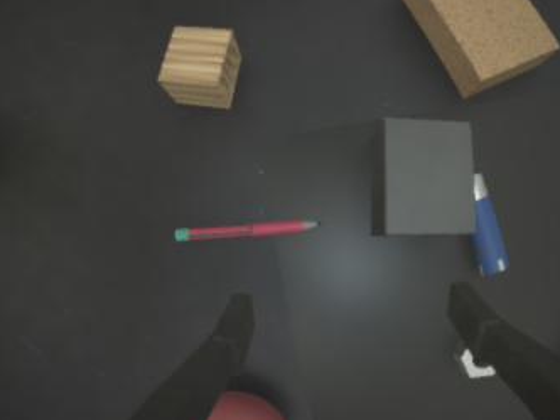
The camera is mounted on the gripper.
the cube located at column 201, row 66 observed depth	218 mm
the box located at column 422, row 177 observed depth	195 mm
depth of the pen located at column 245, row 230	241 mm
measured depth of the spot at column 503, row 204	236 mm
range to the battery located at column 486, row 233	216 mm
